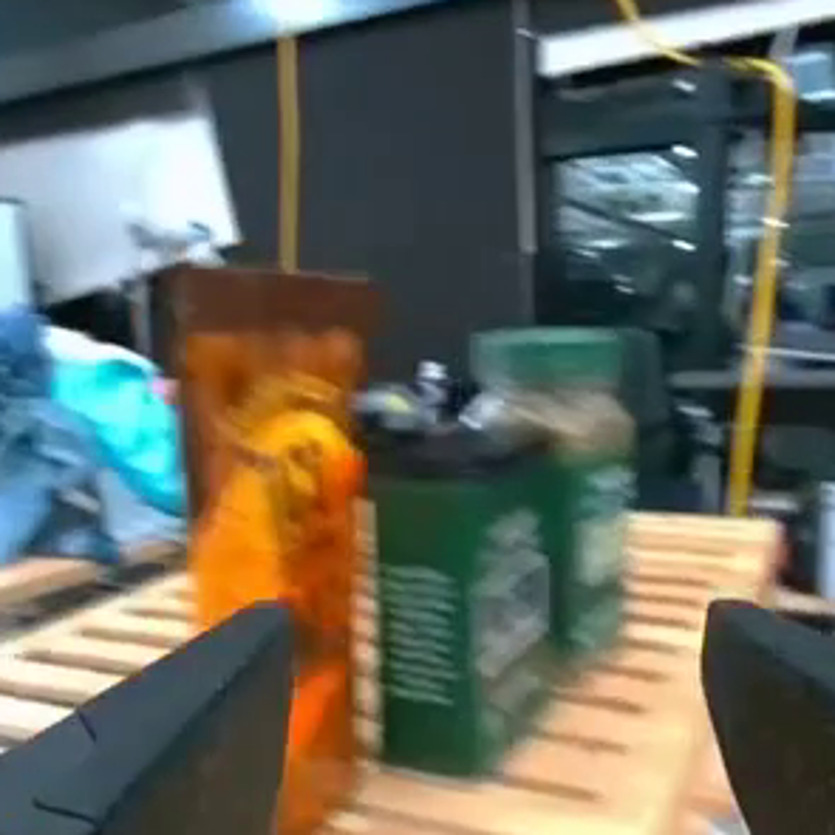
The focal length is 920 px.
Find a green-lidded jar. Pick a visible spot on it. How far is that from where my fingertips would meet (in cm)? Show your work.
Where the fingertips would meet: pixel (507, 656), depth ~ 11.0 cm
Green-lidded jar: pixel (547, 369), depth ~ 28.7 cm
Forward = object depth - fingertip depth = 28.7 - 11.0 = 17.7 cm
Right of the fingertips ~ 2.9 cm
Down from the fingertips ~ -5.9 cm
Straight-line distance = sqrt(forward**2 + right**2 + down**2) = sqrt(17.7**2 + 2.9**2 + (-5.9)**2) = 18.9 cm
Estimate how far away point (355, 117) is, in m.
3.165
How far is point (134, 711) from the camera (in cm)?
7.6
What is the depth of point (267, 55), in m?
3.241
